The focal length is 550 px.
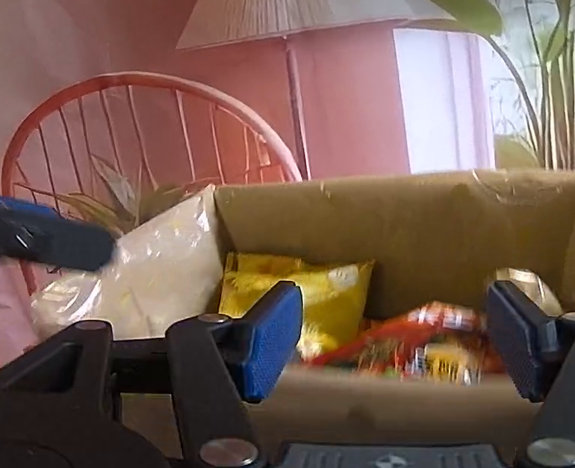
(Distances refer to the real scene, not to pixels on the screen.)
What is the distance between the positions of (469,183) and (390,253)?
7.6cm

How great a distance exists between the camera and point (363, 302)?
38.8 centimetres

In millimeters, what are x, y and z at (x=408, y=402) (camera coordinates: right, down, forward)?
(39, 58, 180)

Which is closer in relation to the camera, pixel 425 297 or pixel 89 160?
pixel 425 297

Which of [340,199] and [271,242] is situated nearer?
[340,199]

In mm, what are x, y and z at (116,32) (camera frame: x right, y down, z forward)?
(-190, -207, 554)

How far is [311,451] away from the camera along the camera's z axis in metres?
0.06

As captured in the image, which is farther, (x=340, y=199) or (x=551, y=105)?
(x=551, y=105)

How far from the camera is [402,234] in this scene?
14.80 inches

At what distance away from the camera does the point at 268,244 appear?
0.43m

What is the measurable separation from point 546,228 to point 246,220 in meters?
0.22

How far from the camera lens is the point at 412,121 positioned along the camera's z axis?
0.56 meters

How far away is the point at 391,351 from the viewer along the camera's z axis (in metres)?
0.27

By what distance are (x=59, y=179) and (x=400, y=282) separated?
1.460 feet

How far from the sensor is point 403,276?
1.262ft

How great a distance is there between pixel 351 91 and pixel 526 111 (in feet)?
0.61

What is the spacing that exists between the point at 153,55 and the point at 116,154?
122mm

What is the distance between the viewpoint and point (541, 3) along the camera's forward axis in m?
0.48

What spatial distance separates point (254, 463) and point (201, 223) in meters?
0.37

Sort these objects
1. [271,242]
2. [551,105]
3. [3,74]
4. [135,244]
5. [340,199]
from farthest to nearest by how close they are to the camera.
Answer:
[3,74] > [551,105] > [271,242] > [340,199] > [135,244]

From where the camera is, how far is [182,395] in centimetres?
7.5

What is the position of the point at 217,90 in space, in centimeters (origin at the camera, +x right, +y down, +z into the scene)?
(-7.5, -14.7, 56.9)

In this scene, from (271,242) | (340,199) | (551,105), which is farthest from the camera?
(551,105)
